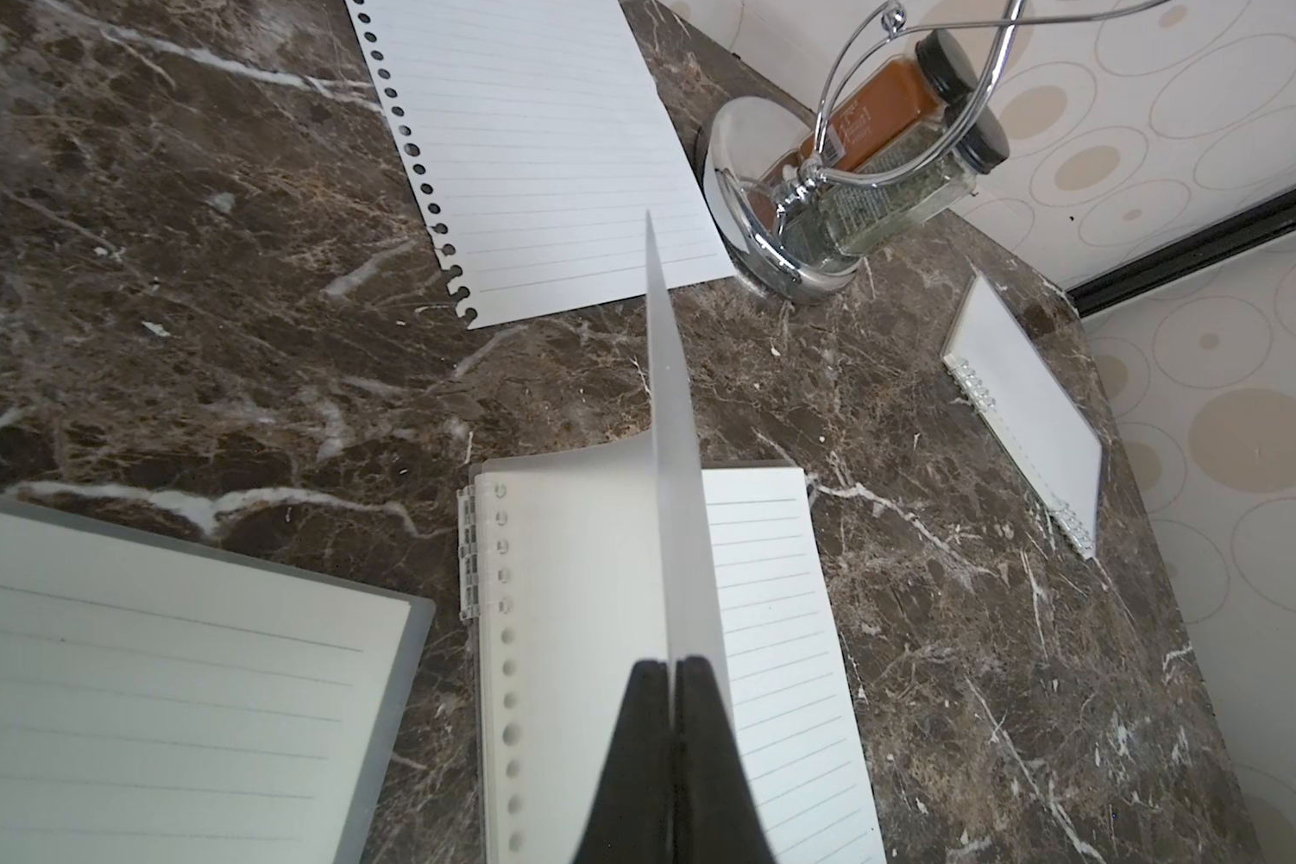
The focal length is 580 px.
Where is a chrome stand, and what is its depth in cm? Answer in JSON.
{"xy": [755, 131], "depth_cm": 39.4}
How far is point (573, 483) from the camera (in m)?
0.24
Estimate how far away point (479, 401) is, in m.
0.23
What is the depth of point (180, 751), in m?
0.15
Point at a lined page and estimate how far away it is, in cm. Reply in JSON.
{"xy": [519, 102], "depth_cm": 30.5}
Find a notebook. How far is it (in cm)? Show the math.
Pixel: (1009, 382)
Opposite edges: (959, 312), (1097, 508)
Size in pixels = √((1097 − 959)² + (508 − 312)²) = 240 px
Physical size ≈ 21.5 cm
Depth = focal length × physical size ÷ size in pixels = 580 × 21.5 ÷ 240 = 52.0 cm
